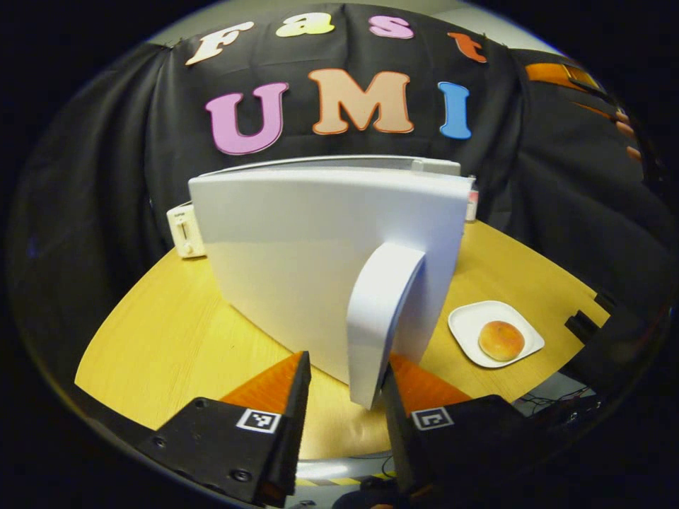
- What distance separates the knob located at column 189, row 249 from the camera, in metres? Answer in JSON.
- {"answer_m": 0.528}
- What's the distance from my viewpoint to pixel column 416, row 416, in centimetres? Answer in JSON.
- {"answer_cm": 6.3}
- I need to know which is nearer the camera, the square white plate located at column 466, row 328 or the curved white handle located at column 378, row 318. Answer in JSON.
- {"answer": "curved white handle"}
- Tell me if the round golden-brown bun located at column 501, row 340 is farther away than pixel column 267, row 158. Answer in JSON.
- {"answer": false}
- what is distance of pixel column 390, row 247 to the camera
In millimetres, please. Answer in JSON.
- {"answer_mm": 98}
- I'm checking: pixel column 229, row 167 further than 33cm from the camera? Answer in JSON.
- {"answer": true}
